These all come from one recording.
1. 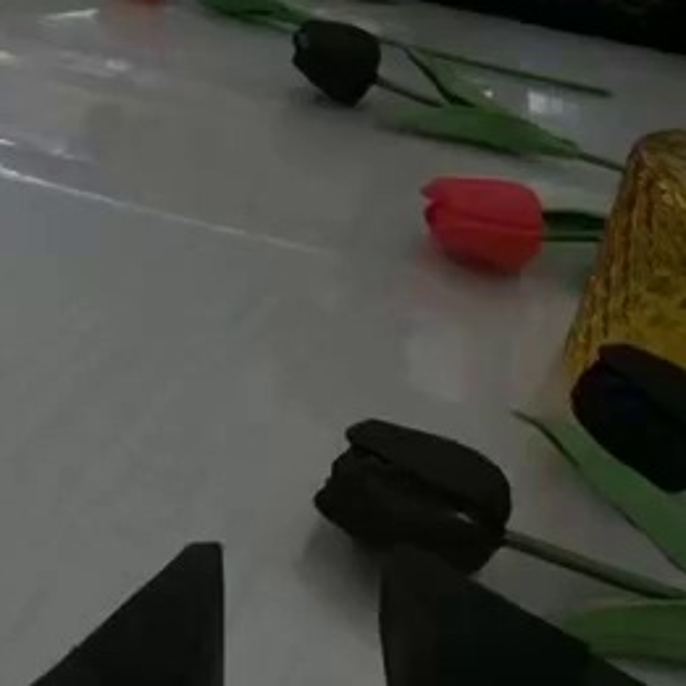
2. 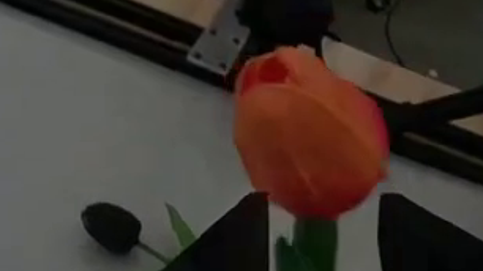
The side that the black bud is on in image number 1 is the right.
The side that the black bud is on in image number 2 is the left.
